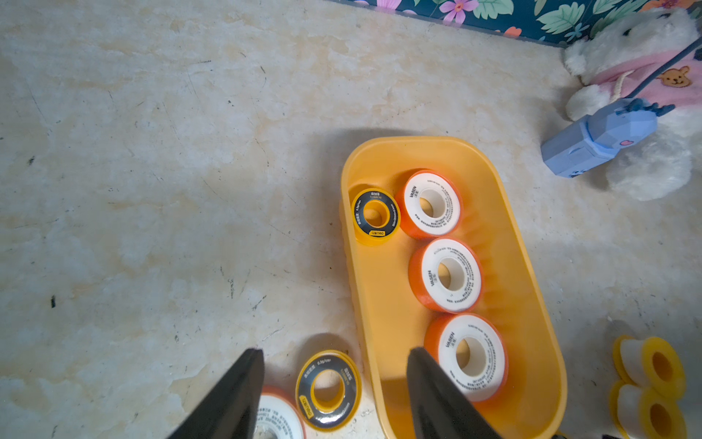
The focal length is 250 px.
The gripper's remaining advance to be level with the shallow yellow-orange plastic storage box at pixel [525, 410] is five centimetres.
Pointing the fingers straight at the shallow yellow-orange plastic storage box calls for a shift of fifteen centimetres to the right and thirteen centimetres down.
